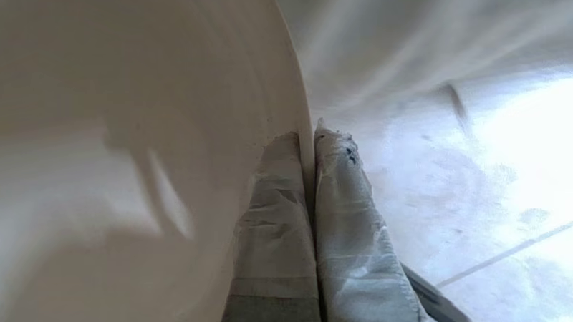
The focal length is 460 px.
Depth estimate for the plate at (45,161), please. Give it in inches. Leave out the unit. 7.4
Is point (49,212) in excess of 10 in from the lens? No.
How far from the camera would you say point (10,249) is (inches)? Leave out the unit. 7.4
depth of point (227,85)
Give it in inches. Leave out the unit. 6.3
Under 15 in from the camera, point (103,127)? Yes.
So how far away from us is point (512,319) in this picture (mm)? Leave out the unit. 651
